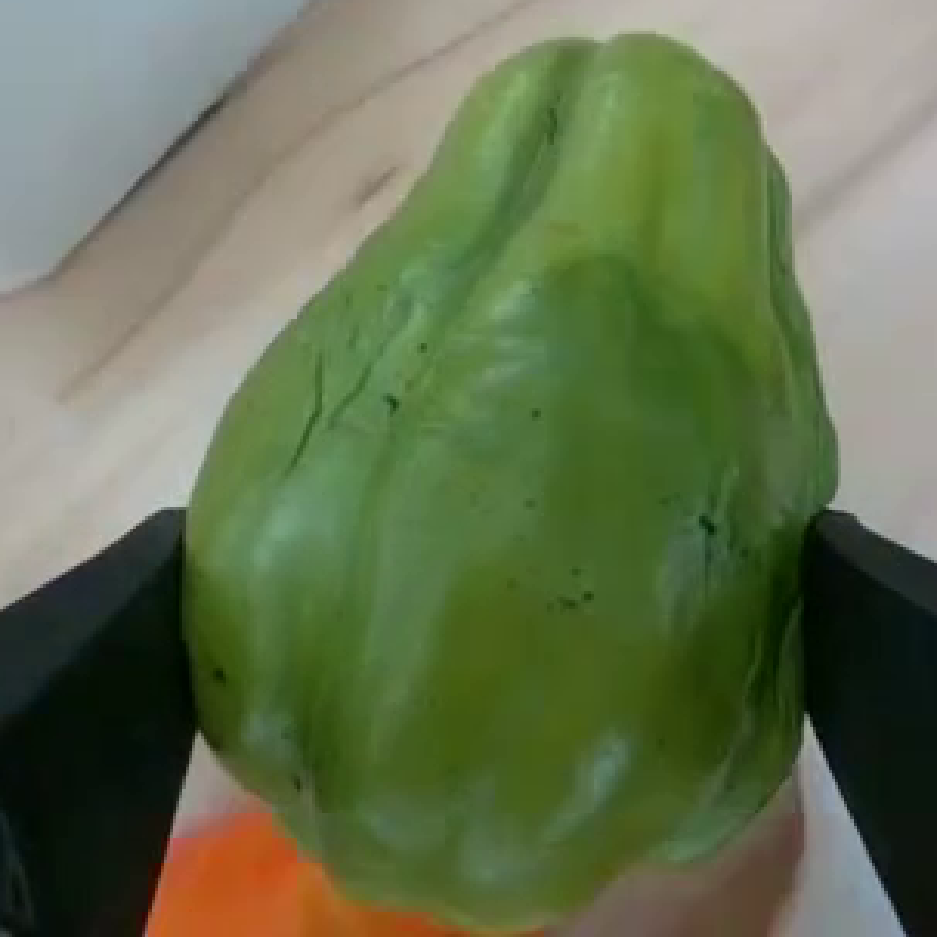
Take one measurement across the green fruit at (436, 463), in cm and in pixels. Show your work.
True size ≈ 6.1 cm
Endpoints: (217, 432), (811, 517)
Size in the image = √((811 - 217)² + (517 - 432)²) = 600 px
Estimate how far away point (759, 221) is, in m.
0.109
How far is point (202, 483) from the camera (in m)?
0.100
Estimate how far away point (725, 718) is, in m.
0.094
